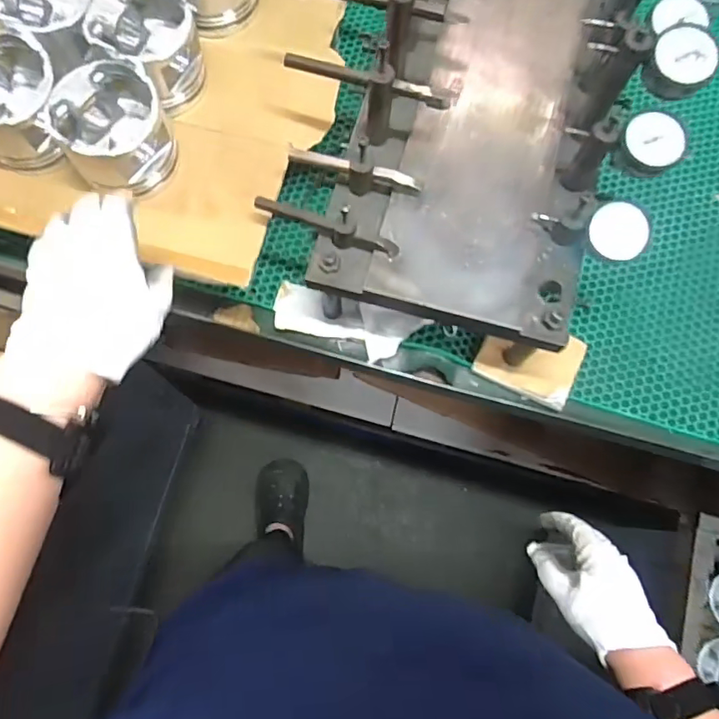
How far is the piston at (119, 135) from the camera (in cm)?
51.1
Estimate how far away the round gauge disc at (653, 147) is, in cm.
45.3
